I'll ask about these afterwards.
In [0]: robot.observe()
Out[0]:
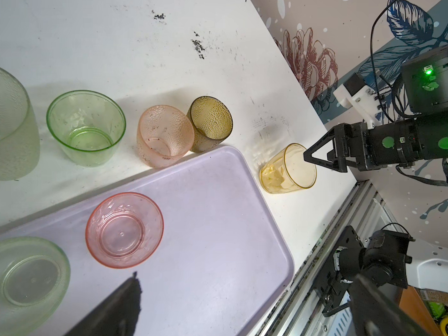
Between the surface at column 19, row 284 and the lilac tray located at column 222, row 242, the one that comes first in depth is the surface at column 19, row 284.
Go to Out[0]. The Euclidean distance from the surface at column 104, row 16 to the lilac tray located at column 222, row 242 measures 42.2 centimeters.
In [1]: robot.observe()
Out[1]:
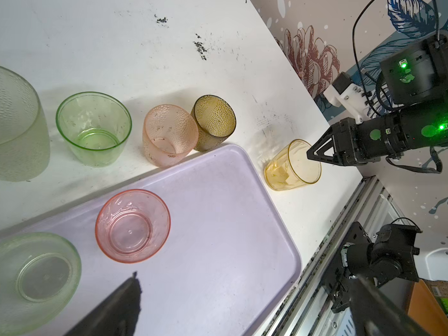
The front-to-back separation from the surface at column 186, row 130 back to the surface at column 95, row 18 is 5.6 centimeters.
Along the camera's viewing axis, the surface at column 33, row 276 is 25.9 centimeters out.
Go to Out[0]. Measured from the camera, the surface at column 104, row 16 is 39.8 centimeters away.
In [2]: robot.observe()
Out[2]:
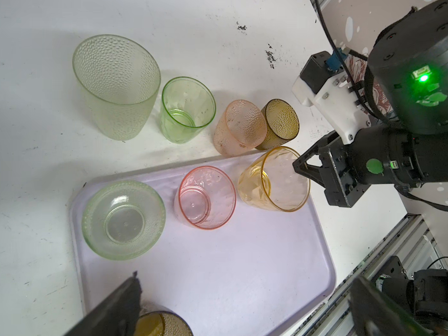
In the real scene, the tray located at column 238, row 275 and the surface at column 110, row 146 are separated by 25.9 centimeters, point to point.
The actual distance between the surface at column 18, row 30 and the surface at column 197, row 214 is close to 33.5 centimeters.
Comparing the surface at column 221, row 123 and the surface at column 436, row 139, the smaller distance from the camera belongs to the surface at column 436, row 139.
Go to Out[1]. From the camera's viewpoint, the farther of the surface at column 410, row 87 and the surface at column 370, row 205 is the surface at column 370, row 205.
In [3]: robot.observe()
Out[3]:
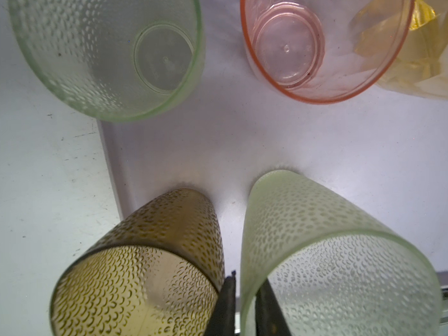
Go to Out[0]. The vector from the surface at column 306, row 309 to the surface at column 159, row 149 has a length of 38.9 centimeters.
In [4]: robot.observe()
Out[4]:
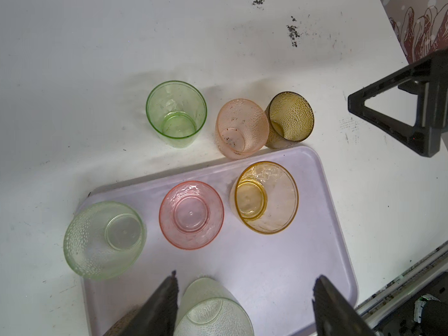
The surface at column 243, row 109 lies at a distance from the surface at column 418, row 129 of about 21.2 centimeters.
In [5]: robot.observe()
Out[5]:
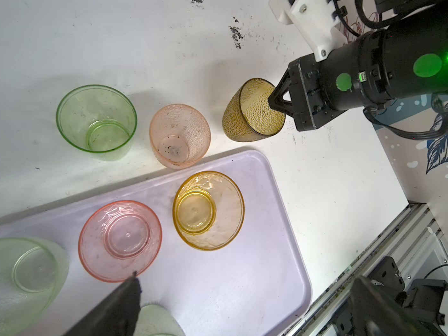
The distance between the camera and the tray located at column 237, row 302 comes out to 32.7 centimeters.
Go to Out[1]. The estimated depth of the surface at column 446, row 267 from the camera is 30.0 centimeters.
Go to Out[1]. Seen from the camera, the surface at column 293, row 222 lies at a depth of 44.4 centimeters.
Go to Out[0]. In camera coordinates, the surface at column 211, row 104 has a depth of 36.1 centimeters.
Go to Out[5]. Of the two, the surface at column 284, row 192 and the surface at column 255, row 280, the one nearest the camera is the surface at column 255, row 280.
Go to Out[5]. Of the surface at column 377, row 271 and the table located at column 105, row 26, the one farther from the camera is the surface at column 377, row 271.
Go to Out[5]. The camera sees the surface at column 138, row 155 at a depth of 32.7 centimeters.
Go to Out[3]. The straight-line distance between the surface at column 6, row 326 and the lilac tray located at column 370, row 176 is 36.8 centimeters.
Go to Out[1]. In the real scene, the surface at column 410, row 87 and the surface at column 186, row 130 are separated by 30.2 centimeters, point to point.
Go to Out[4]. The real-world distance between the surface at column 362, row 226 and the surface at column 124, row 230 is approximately 39.8 centimeters.
